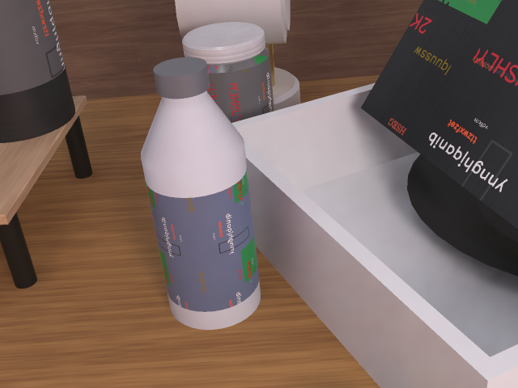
Q: Tell me the distance from the viewpoint to the bottle seen at [200, 201]. Give it in centimetres. Just the number.
A: 39.7
Q: how wide would u say the bottle seen at [200, 201] is
Give it in centimetres. Just the number.
A: 5.9
Q: I need the length of the bottle seen at [200, 201]. Give it in centimetres. Just the number.
A: 17.2
